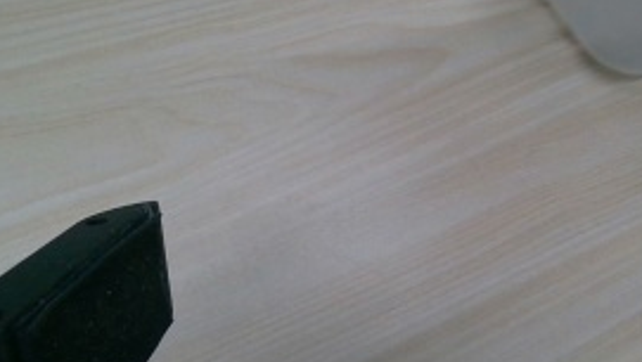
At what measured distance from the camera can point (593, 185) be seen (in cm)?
19.6

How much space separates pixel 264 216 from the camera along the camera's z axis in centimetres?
18.4

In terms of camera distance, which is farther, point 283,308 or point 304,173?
point 304,173

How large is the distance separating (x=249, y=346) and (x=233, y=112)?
9.0 centimetres

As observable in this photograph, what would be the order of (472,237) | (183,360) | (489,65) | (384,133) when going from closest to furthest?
1. (183,360)
2. (472,237)
3. (384,133)
4. (489,65)

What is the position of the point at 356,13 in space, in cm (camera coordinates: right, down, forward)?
(1.7, -7.5, 23.6)

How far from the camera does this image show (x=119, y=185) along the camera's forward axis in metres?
0.188

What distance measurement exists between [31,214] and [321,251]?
9.6 cm

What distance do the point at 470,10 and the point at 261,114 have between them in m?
0.113

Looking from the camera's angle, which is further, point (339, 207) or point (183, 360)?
point (339, 207)

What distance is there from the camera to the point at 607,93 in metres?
0.220

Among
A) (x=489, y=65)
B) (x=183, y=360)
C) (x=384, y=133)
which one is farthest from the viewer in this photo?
(x=489, y=65)

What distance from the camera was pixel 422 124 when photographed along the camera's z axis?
20.7cm

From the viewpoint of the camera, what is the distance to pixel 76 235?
0.085 m

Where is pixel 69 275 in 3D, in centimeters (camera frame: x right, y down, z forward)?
(-3.4, 1.3, 7.3)

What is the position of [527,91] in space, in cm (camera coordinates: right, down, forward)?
(9.0, -3.9, 21.9)

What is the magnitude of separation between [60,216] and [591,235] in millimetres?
189

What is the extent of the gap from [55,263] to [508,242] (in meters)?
0.151

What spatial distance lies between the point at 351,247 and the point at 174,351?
6.6cm

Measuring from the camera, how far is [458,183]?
0.194 meters

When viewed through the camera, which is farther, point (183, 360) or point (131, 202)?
point (131, 202)

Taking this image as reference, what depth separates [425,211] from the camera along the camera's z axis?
188 millimetres

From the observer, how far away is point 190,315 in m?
0.166
